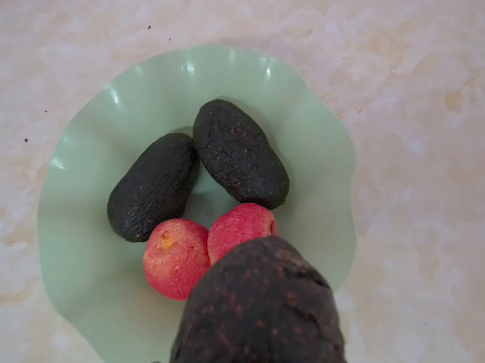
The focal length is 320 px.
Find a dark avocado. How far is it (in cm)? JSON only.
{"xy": [241, 162], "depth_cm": 23.5}
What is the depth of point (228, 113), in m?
0.24
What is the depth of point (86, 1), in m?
0.38
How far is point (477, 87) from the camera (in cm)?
27.9
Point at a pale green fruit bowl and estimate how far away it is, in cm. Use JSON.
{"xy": [97, 288], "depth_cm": 23.0}
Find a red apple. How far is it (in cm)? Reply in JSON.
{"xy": [248, 222], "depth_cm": 21.8}
